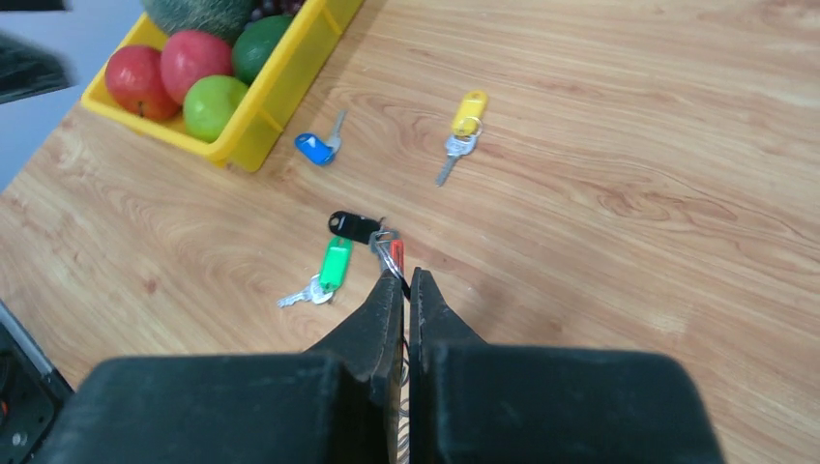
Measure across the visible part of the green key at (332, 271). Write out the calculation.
Real size: about 4.7 cm
Edge pixels: (327, 291), (343, 237)
Apparent size = sqrt((343 - 327)^2 + (291 - 237)^2) = 56 px
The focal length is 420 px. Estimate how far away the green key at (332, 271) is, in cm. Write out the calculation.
Distance = focal length * real size / apparent size = 420 * 4.7 / 56 = 35.2 cm
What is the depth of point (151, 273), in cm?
41.1
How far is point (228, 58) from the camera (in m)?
0.42
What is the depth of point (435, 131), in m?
0.36
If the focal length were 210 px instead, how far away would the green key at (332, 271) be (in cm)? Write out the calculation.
Distance = focal length * real size / apparent size = 210 * 4.7 / 56 = 17.6 cm
